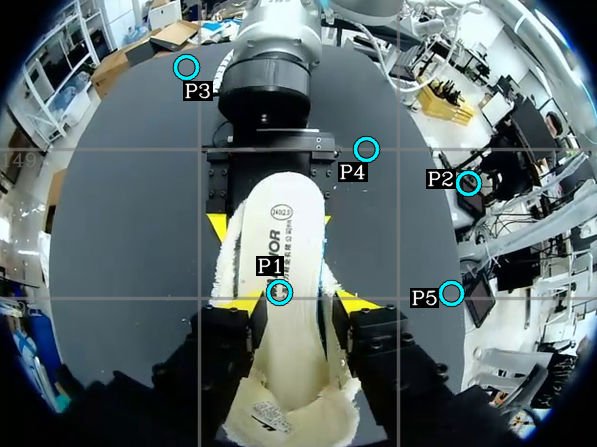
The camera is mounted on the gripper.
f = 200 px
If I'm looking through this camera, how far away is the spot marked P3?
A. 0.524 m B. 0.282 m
B
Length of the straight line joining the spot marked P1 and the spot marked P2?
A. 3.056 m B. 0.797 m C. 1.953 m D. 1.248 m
D
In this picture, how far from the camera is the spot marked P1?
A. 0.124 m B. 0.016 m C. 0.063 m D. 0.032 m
A
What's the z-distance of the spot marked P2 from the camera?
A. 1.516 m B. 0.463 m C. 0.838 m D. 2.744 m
C
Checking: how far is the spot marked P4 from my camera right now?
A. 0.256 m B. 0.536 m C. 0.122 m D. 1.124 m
A
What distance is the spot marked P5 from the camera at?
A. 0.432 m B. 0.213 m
B
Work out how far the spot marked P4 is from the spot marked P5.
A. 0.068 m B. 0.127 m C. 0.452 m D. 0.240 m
D
